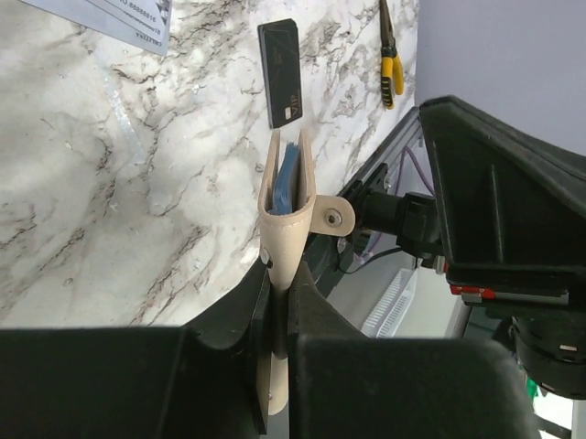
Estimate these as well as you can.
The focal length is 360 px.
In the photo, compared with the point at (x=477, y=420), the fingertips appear higher.
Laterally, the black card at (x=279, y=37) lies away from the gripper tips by 0.3in to the left.
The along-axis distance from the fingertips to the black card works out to 9.9in.
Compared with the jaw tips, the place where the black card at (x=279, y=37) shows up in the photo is higher.
